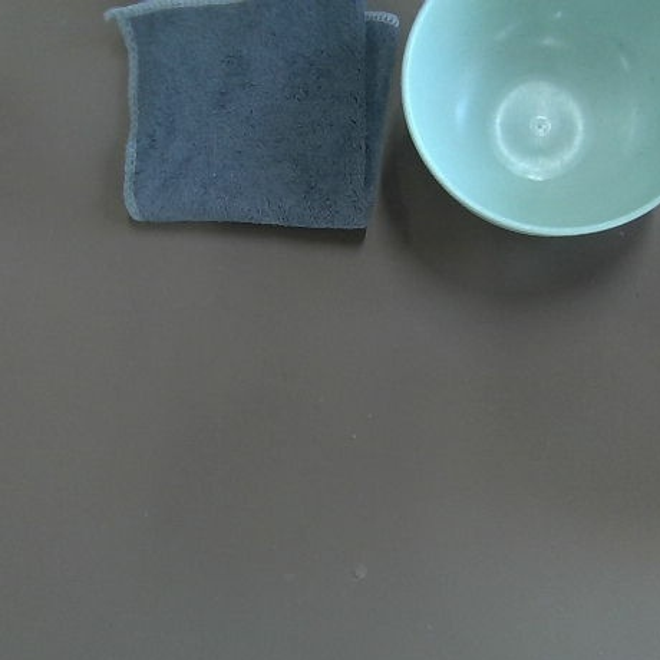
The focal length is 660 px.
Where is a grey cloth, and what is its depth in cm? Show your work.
Position in the image: (257, 96)
Edge pixels: (131, 114), (383, 114)
Apparent size = 383 - 131 = 252 px
Actual size ≈ 13.1 cm
Distance from the camera = focal length * actual size / apparent size = 660 * 13.1 / 252 = 34.3 cm
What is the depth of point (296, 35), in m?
0.335
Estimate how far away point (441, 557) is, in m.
0.322
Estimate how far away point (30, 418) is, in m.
0.338
